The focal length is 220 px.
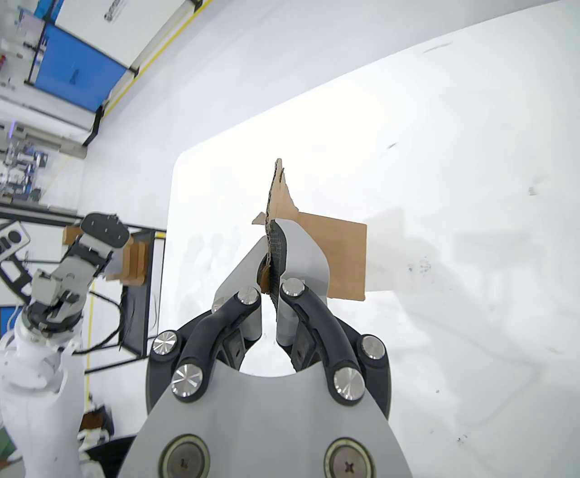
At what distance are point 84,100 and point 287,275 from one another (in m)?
4.932

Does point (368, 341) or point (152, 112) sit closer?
point (368, 341)

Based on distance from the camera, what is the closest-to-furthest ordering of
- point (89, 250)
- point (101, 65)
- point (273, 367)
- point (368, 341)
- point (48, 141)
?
point (368, 341), point (89, 250), point (273, 367), point (101, 65), point (48, 141)

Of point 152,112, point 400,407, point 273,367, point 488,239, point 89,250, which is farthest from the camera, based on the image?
point 152,112

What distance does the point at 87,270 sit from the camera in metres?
0.275

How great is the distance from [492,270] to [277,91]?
150.2 cm

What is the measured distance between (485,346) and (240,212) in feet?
1.360

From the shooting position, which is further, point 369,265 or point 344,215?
point 344,215

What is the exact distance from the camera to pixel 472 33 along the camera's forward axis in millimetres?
241

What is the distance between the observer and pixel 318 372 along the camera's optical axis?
0.061 m

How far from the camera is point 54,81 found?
284.4cm

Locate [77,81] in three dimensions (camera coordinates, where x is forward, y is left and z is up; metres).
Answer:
(2.946, 2.884, 2.225)

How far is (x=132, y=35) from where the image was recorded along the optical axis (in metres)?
2.460

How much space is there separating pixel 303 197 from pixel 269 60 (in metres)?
1.558

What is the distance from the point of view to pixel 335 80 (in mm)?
357

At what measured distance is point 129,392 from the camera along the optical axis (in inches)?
71.81

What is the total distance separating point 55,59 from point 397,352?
14.756ft

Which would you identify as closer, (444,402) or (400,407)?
(444,402)

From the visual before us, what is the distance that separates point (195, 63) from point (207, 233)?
7.561ft

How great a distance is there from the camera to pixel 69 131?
3464 millimetres

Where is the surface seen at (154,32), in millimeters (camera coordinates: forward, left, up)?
(2486, 1473, 2474)

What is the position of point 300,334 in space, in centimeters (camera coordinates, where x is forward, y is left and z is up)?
(7.9, -0.9, -3.7)

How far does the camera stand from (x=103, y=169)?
10.375 ft
